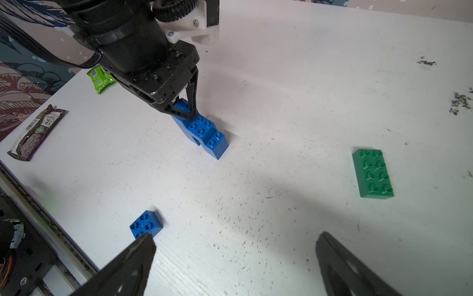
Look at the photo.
Which side of the blue lego assembly at pixel <205, 133>, right or left in the camera view, faces away from the green oblong brick at pixel <373, 173>?
=> left
Suppose the robot spins its wrist half a turn around the camera's viewing axis. Would the green oblong brick at pixel <373, 173> then appear left or right of the loose blue square brick at pixel <146, 225>?
=> left
If objects in the photo were listed from top to bottom, which of the blue lego assembly at pixel <205, 133> or the loose blue square brick at pixel <146, 225> would come later?
=> the loose blue square brick
If I rotate the picture 90 degrees clockwise, is the gripper above or below the blue lego assembly at pixel <205, 133>?
=> below
